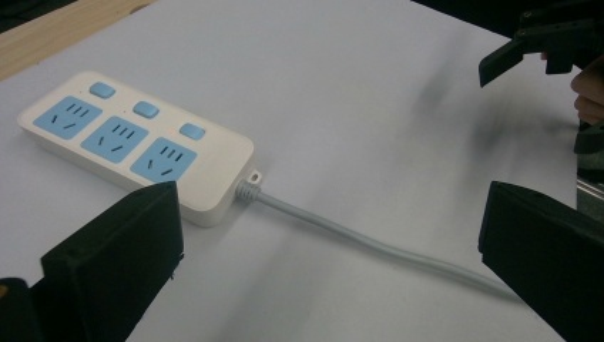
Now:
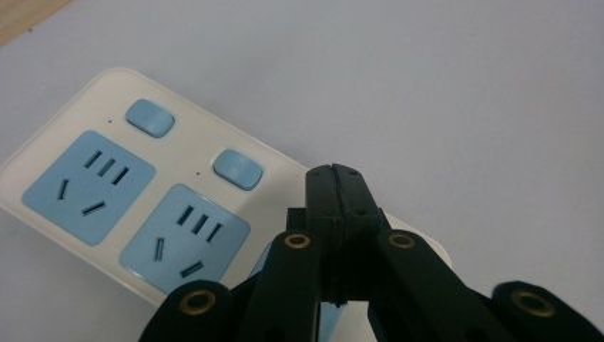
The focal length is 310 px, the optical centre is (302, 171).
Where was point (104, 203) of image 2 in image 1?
[75, 124]
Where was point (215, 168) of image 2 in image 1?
[134, 109]
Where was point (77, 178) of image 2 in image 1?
[62, 114]
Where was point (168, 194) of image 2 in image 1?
[108, 120]
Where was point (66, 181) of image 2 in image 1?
[56, 116]
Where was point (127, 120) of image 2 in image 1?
[90, 91]
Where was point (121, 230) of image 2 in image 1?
[83, 134]
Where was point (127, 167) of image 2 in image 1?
[88, 109]
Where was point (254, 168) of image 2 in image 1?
[154, 109]
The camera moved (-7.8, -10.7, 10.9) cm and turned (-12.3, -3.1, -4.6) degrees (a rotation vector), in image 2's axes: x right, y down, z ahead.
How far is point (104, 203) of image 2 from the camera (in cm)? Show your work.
In image 1: (75, 124)
Lens distortion: small
With the camera's turn undone = (75, 124) rotated by (12.3, 3.1, 4.6) degrees = (94, 37)
Parallax in y = 37 − 203 = -166 px
Pixels from centre = 37 − 171 = -134 px
Depth = (focal length × move down − pixels from centre × move ahead) ÷ parallax = (310 × (-10.7) − (-134) × 10.9) ÷ (-166) = (-3317 − (-1460.6)) ÷ (-166) = -1856.4 ÷ (-166) = 11.2 cm
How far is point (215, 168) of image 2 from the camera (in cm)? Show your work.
In image 1: (134, 109)
Lens distortion: small
With the camera's turn undone = (134, 109) rotated by (12.3, 3.1, 4.6) degrees = (152, 25)
Parallax in y = 25 − 168 = -143 px
Pixels from centre = 25 − 171 = -146 px
Depth = (focal length × move down − pixels from centre × move ahead) ÷ parallax = (310 × (-10.7) − (-146) × 10.9) ÷ (-143) = (-3317 − (-1591.4)) ÷ (-143) = -1725.6 ÷ (-143) = 12.1 cm
